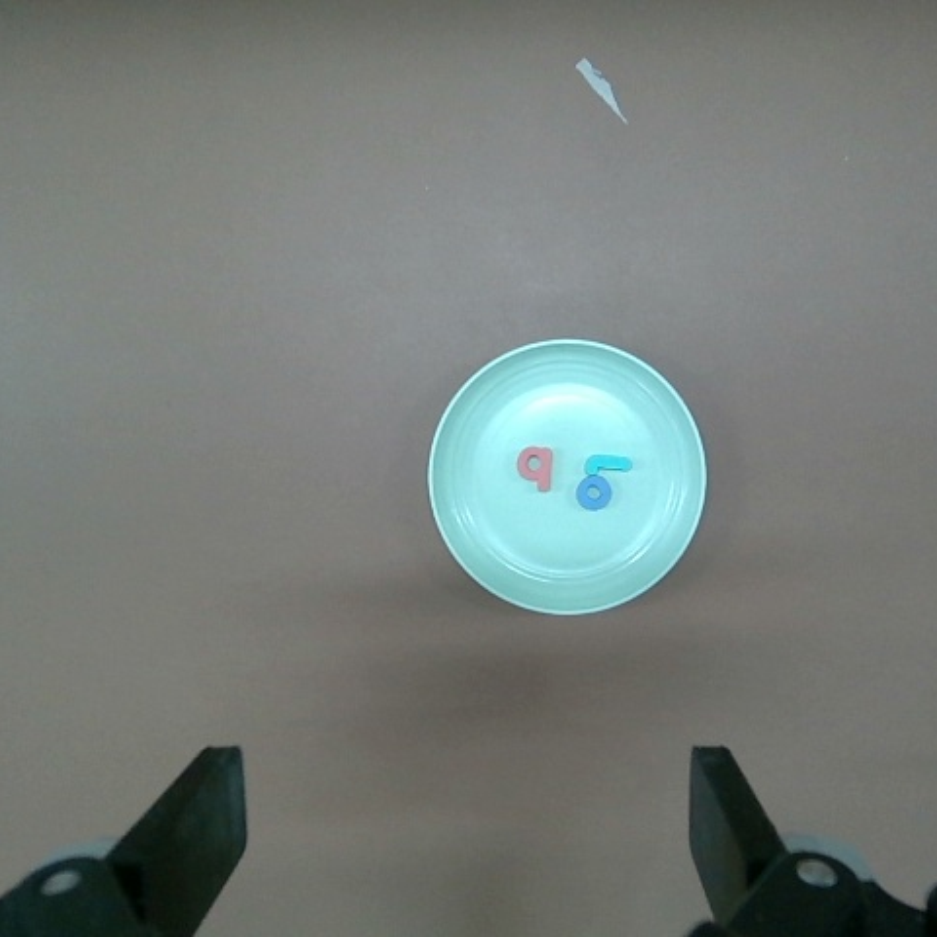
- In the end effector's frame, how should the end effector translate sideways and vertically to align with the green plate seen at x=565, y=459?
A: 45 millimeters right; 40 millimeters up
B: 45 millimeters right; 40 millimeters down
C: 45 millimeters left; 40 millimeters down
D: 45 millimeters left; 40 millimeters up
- A
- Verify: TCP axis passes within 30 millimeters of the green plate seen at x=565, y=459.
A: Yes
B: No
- B
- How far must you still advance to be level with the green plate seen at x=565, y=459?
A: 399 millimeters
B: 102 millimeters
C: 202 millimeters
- A
